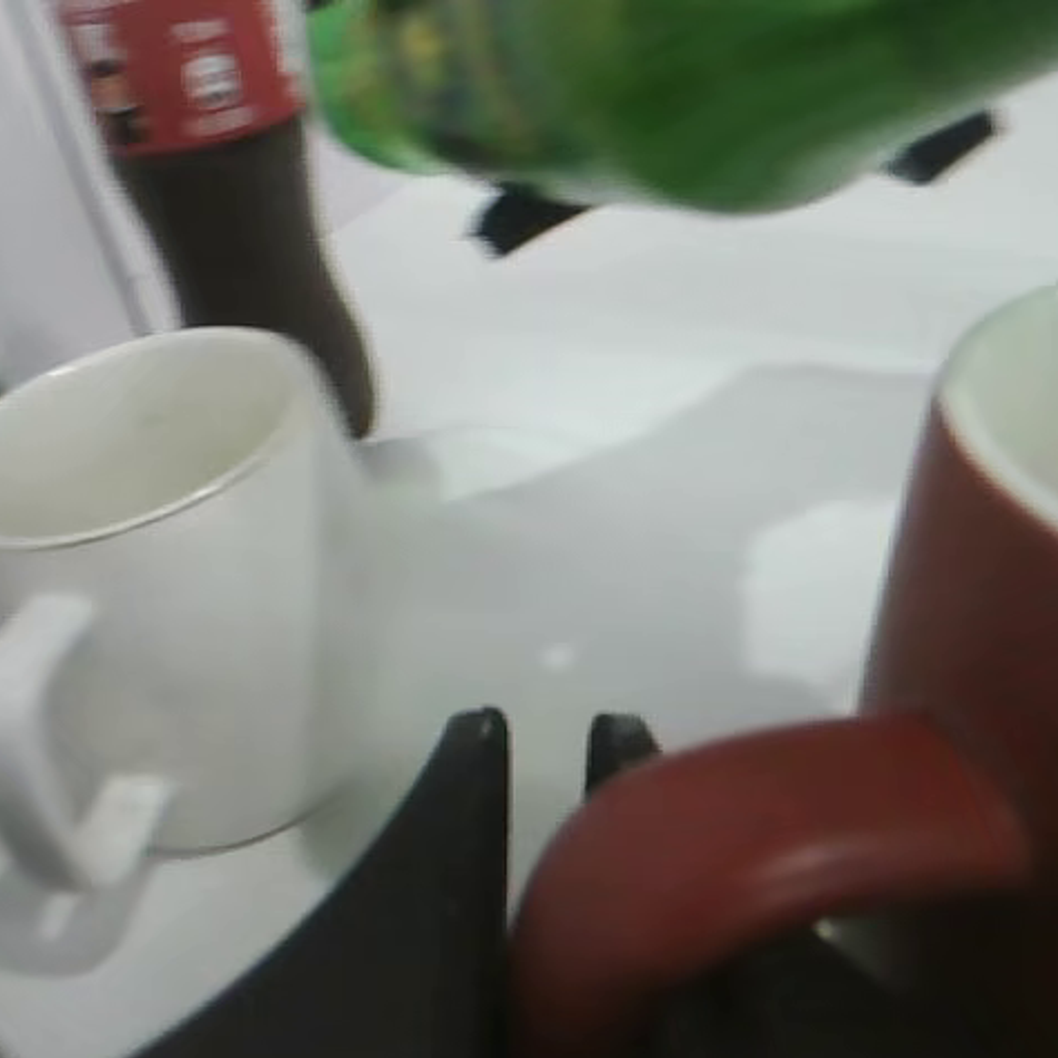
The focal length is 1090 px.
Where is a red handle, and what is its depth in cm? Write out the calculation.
Pixel: (766, 838)
Edge pixels: (511, 960), (975, 761)
Apparent span = √((975 - 511)² + (960 - 761)²) = 505 px
Real span ≈ 3.4 cm
Distance from the camera = focal length × real span / apparent span = 1090 × 3.4 / 505 = 7.3 cm
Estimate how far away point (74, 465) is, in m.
0.242
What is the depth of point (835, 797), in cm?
6.9
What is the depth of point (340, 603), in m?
0.226
